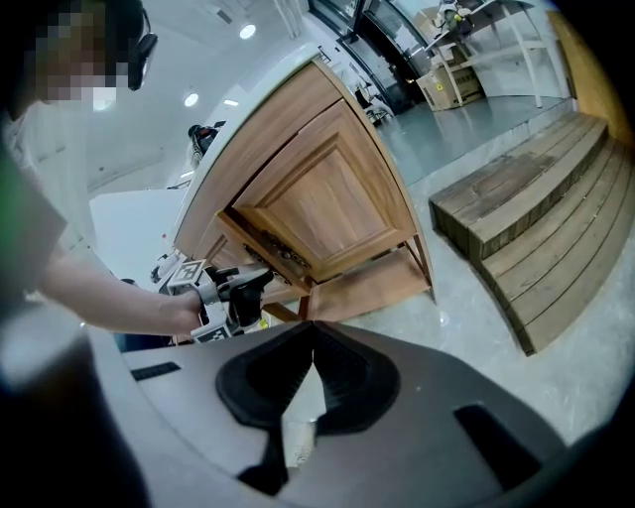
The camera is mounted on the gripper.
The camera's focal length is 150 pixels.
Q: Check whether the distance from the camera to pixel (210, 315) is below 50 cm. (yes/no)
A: yes
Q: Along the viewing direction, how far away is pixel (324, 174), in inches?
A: 9.2 in
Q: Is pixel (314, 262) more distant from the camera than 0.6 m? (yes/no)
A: no
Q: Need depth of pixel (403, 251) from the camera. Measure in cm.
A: 57.5 cm
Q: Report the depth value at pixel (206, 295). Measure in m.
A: 0.200 m
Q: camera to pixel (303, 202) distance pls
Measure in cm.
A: 27.2 cm
